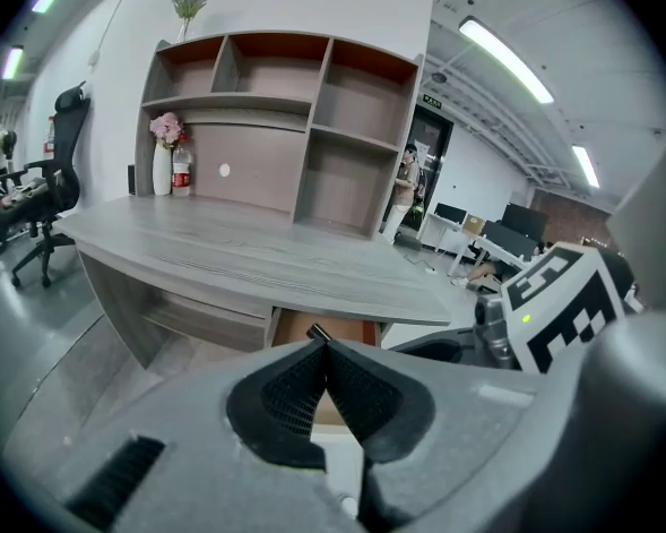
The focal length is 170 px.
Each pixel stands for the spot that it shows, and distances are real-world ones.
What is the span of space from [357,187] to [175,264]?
54.9cm

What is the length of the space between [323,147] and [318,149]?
0.066ft

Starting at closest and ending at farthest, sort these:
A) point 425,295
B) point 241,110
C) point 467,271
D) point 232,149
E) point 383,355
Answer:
point 383,355 < point 425,295 < point 241,110 < point 232,149 < point 467,271

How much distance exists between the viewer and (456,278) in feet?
7.809

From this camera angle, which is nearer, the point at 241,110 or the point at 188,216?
the point at 188,216

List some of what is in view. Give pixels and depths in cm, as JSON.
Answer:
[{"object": "bottle", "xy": [182, 177], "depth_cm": 44.4}]

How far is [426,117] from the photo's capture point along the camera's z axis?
95.89 inches

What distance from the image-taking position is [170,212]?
1.106ft

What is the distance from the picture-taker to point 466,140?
98.67 inches

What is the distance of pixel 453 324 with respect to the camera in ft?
4.691

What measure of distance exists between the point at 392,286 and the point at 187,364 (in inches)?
37.54

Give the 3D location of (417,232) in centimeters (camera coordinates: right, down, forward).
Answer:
(182.5, -71.5, 342.2)

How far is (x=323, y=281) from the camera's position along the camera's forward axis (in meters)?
0.265

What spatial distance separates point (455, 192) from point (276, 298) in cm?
419.2

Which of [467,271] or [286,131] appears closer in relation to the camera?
[286,131]

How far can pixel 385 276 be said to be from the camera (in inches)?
12.97

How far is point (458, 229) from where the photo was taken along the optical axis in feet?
7.603

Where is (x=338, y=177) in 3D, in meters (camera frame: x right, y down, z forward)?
(0.021, -0.303, 0.534)
